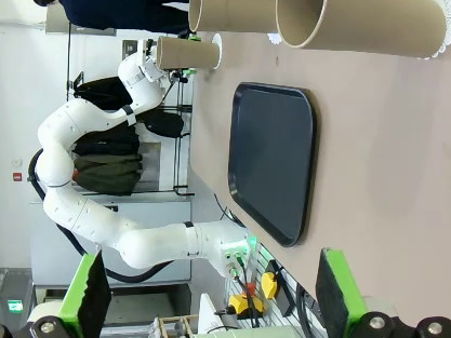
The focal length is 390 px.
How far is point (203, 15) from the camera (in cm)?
60.4
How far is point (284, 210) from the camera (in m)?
0.665
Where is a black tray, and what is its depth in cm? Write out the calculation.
Pixel: (273, 119)
Edge pixels: (267, 231), (276, 87)
Apparent size = √((276 - 267)² + (231 - 87)²) = 144 px
Physical size ≈ 26.7 cm
Depth = focal length · physical size / apparent size = 390 · 26.7 / 144 = 72.3 cm
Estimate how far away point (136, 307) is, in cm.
472.6
